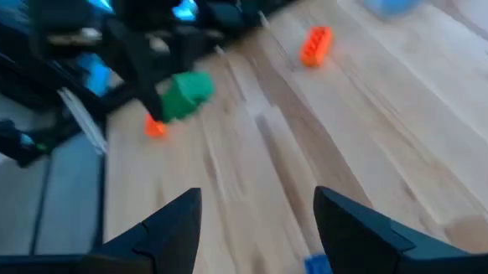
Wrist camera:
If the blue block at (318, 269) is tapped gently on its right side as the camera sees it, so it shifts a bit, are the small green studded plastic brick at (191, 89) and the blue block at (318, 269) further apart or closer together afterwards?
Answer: Closer together
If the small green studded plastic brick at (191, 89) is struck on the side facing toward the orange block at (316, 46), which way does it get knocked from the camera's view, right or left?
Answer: Left
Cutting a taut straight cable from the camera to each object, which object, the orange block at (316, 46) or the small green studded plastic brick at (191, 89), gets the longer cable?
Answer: The orange block
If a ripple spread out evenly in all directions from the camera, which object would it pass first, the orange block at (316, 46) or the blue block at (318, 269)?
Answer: The blue block
